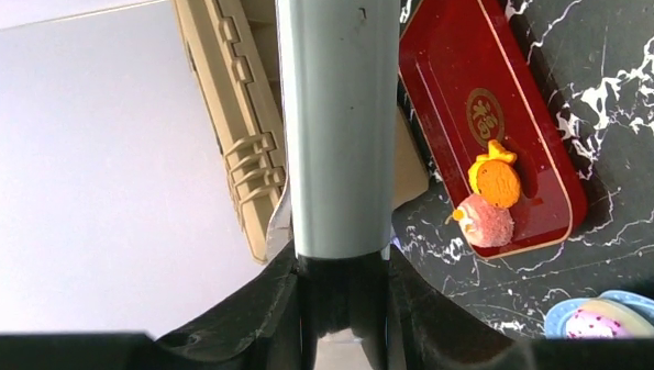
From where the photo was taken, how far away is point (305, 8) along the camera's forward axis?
0.260ft

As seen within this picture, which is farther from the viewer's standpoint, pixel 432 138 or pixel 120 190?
pixel 120 190

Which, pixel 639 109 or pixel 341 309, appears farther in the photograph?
pixel 639 109

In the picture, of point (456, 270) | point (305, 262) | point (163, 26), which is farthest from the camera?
point (163, 26)

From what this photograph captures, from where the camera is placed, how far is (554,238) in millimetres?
356

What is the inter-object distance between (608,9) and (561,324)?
0.765 ft

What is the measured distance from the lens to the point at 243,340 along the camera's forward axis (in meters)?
0.075

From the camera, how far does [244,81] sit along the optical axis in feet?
1.673

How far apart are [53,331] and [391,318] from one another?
71.4 cm

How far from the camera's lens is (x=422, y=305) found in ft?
0.299

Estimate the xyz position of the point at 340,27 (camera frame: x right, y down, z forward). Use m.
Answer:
(0.002, -0.026, 0.080)

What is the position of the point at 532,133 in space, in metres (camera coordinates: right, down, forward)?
(0.160, -0.040, 0.362)

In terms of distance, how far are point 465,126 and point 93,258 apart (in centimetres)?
55.8

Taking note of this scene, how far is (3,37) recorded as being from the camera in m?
0.760

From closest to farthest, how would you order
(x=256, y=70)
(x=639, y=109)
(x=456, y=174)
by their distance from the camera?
(x=639, y=109) → (x=456, y=174) → (x=256, y=70)

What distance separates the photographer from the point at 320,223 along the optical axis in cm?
9.9

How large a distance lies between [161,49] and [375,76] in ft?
2.577

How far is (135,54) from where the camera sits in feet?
2.571

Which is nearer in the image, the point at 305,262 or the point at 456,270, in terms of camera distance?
the point at 305,262

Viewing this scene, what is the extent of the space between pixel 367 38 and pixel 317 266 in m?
0.049

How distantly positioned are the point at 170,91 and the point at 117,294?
32.2 cm

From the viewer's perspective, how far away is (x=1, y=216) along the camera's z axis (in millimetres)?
701

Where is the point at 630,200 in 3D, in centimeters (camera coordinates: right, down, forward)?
(19.5, 1.0, 29.3)
